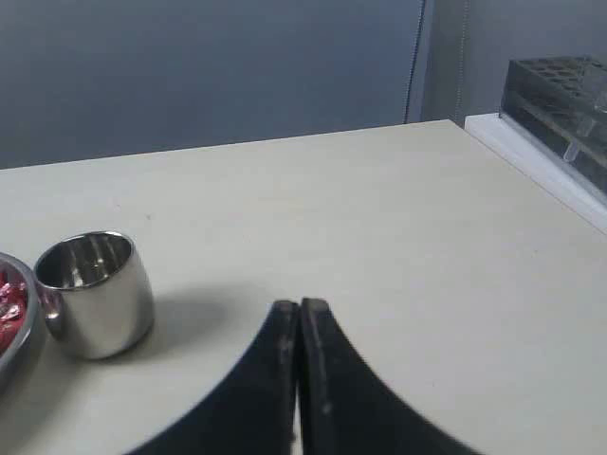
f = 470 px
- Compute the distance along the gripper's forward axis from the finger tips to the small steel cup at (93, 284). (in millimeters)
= 174
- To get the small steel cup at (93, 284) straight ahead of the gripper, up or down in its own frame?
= down
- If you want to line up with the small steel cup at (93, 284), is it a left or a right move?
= left
